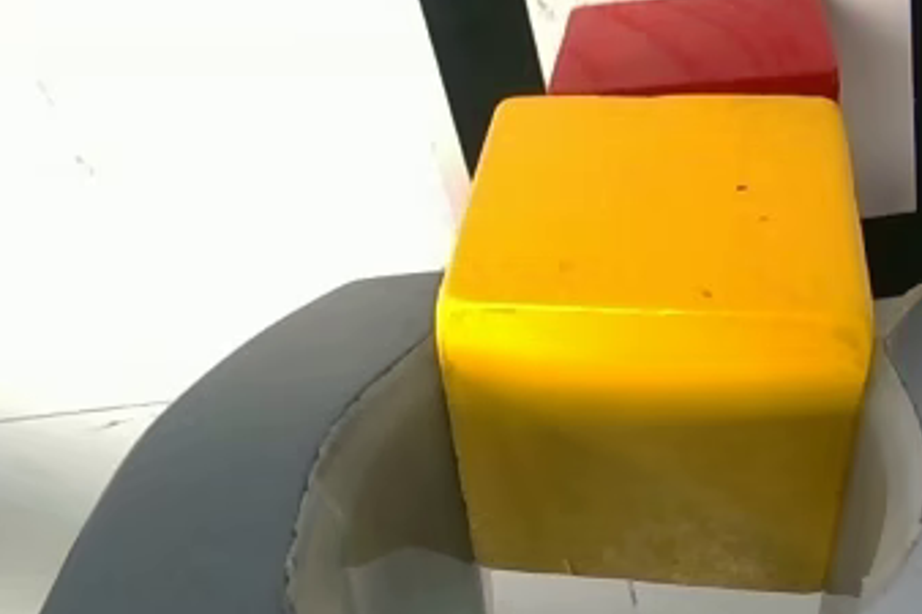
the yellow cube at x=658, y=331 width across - 4 cm
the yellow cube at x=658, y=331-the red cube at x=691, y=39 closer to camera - the yellow cube
